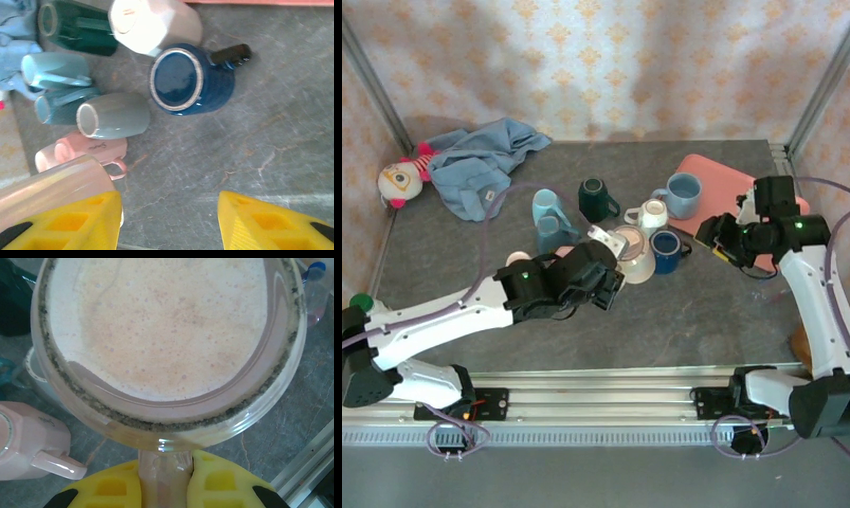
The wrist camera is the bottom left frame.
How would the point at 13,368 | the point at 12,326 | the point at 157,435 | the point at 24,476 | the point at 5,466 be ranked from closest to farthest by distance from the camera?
the point at 157,435, the point at 5,466, the point at 24,476, the point at 13,368, the point at 12,326

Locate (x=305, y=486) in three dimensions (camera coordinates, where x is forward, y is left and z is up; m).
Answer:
(0.309, -0.201, -0.151)

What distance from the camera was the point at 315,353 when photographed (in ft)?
1.30

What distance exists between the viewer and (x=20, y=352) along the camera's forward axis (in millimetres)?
320

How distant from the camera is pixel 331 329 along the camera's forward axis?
0.42m

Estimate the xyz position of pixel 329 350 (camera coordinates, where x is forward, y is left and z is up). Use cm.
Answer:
(40.4, -30.6, 6.2)

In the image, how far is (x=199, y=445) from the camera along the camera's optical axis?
0.180 feet

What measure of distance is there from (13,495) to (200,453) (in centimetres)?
28.8

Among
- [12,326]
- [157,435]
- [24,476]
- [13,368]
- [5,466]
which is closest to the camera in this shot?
[157,435]

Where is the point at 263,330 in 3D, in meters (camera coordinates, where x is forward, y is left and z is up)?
(0.056, -0.025, 0.013)

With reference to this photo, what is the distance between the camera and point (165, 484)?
0.07m

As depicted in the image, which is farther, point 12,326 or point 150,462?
point 12,326

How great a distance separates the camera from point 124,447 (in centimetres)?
29.4

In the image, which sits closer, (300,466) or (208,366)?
(208,366)

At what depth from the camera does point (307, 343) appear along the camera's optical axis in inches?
15.83

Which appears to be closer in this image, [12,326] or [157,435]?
[157,435]

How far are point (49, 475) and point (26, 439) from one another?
4.29 inches

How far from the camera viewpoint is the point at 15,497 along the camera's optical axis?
0.841 ft

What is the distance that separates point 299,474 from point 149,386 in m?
0.35

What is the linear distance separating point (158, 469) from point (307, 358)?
421 millimetres

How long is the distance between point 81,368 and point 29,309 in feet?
1.07

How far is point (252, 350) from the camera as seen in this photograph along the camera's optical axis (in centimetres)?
5.5

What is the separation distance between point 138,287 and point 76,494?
61 millimetres
